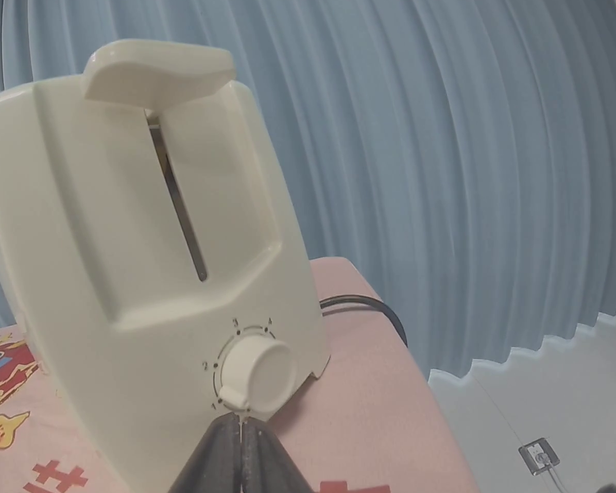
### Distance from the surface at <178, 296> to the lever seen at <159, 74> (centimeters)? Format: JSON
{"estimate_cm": 6.8}

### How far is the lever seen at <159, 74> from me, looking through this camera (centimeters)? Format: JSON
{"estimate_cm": 5.9}

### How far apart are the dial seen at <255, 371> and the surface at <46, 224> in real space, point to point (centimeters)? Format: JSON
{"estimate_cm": 7.7}

